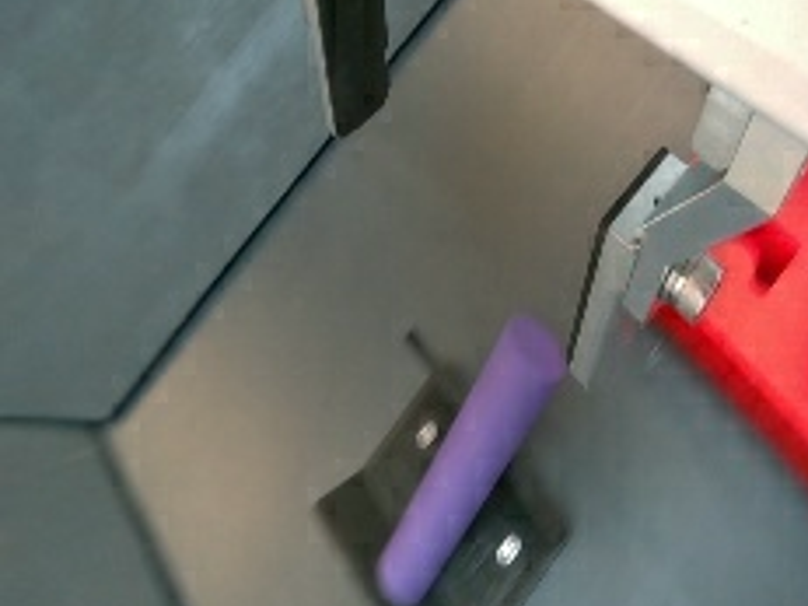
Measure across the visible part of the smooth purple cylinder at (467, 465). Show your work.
Actual size ≈ 3.2 cm
Opposite edges: (439, 449), (494, 480)
Size in the image = √((494 - 439)² + (480 - 449)²) = 63 px
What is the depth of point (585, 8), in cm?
41.5
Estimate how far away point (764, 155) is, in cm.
9.1
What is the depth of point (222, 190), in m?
0.42
